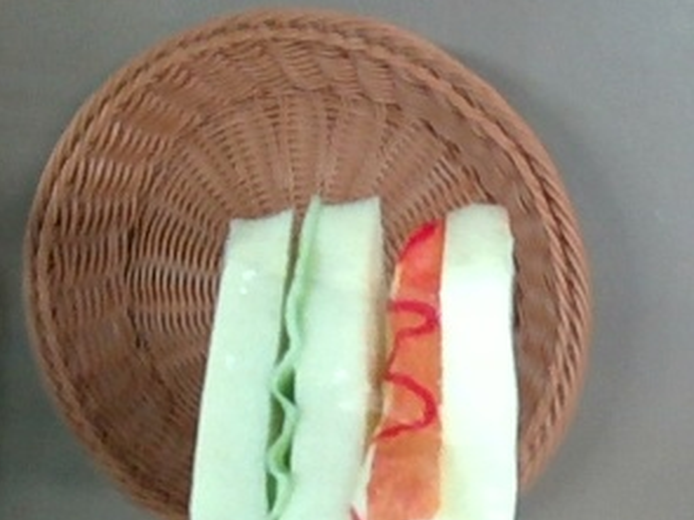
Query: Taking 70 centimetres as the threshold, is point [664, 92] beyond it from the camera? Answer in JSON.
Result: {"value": false}
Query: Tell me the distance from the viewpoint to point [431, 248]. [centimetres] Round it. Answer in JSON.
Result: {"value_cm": 15}
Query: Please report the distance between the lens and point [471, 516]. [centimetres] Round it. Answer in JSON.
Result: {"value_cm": 12}
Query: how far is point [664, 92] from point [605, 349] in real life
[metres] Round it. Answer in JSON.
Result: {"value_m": 0.14}
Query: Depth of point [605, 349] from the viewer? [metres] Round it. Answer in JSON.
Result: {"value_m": 0.49}
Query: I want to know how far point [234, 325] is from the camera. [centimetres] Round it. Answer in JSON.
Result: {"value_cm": 14}
